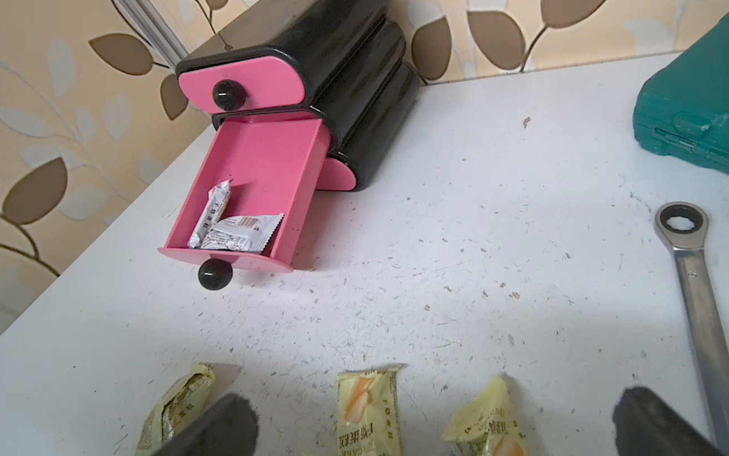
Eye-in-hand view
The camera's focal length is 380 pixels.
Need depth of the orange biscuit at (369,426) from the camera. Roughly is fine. ~0.28m.
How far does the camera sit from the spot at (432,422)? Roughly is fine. ~0.28m.
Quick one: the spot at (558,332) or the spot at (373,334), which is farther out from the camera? The spot at (373,334).
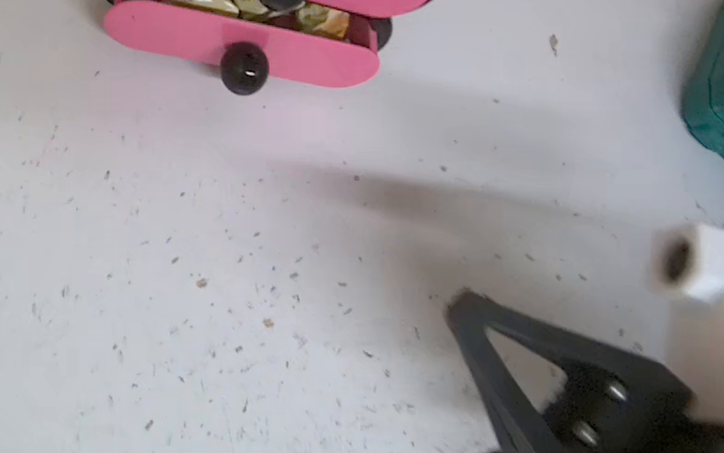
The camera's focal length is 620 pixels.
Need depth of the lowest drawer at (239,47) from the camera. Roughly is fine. ~0.37m.
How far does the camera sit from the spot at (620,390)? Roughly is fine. ~0.31m.
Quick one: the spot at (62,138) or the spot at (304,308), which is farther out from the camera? The spot at (304,308).
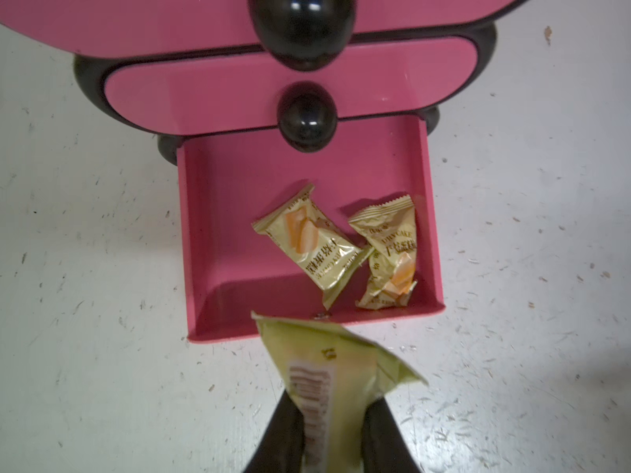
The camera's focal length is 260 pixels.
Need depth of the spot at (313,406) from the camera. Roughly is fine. ~0.07m.
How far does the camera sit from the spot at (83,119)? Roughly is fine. ~0.23m.
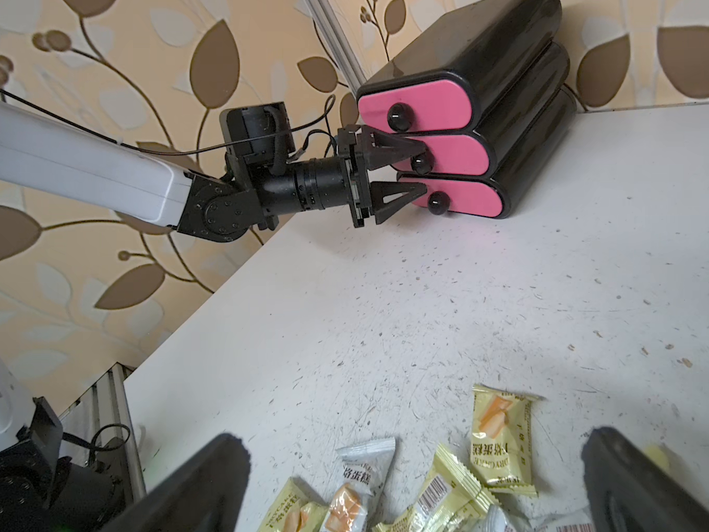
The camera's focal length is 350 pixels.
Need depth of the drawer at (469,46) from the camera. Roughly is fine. ~0.35m.
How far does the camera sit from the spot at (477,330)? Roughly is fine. ~0.34m.
